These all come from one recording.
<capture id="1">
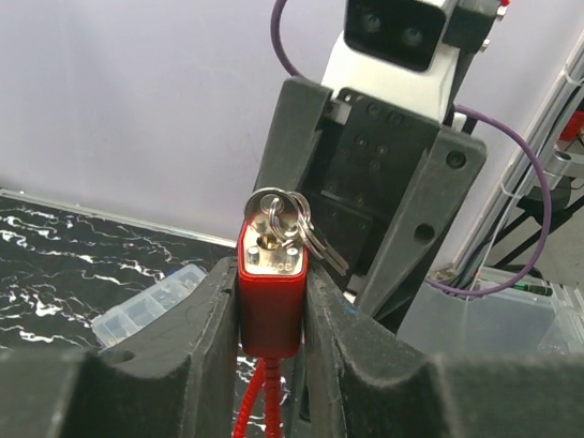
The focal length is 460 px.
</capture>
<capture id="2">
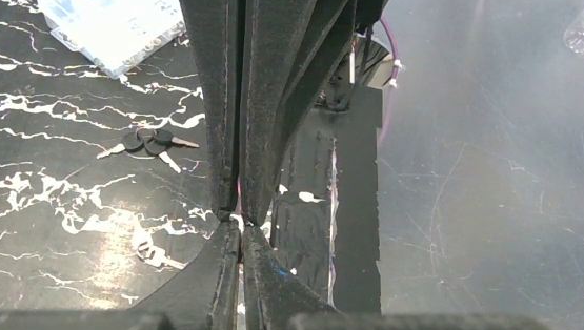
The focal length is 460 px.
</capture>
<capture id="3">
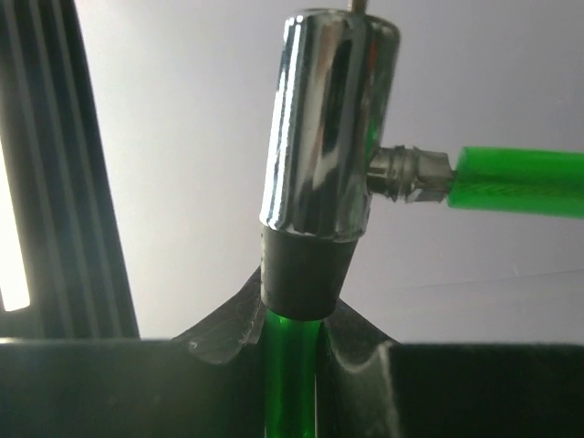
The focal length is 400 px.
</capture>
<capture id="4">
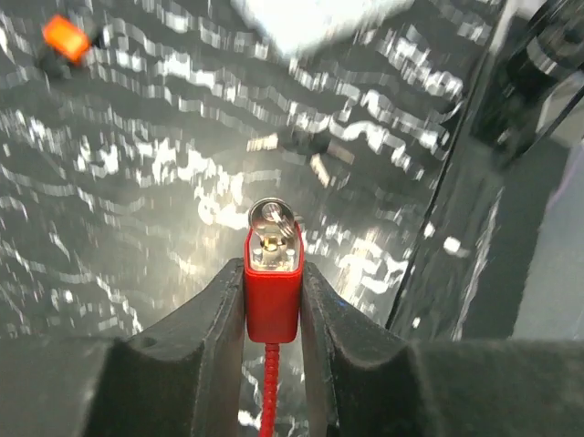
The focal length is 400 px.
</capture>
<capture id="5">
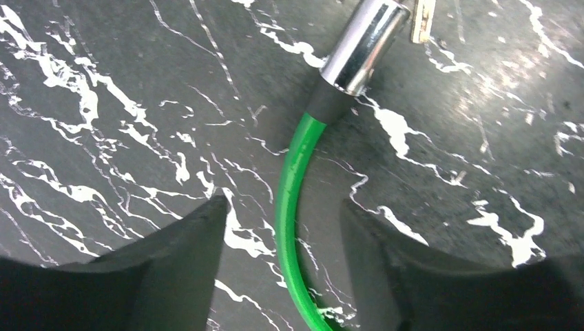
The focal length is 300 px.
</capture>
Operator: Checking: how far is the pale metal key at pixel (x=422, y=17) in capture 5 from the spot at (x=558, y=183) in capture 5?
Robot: 10.3cm
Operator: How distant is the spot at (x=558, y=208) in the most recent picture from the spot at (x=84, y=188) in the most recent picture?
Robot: 30.9cm
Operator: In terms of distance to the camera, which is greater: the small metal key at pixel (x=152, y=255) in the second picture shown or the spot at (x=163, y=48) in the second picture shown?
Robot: the spot at (x=163, y=48) in the second picture shown
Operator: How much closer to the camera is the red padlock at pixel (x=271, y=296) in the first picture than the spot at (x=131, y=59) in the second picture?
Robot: 41.5cm
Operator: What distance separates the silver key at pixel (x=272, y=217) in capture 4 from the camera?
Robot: 12.9cm
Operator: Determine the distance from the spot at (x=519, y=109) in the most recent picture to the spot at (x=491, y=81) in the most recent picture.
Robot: 1.8cm
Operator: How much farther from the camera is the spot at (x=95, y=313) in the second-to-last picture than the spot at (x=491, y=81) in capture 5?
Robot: 21.9cm
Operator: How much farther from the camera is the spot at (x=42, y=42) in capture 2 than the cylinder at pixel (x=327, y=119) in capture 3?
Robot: 47.1cm
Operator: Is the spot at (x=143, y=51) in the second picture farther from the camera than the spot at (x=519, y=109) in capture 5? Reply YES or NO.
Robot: YES
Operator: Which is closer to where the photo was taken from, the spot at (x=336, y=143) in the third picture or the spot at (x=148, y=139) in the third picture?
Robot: the spot at (x=336, y=143) in the third picture
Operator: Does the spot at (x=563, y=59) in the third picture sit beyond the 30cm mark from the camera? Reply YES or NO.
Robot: YES
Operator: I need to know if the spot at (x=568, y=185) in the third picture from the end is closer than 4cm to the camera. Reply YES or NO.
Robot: NO
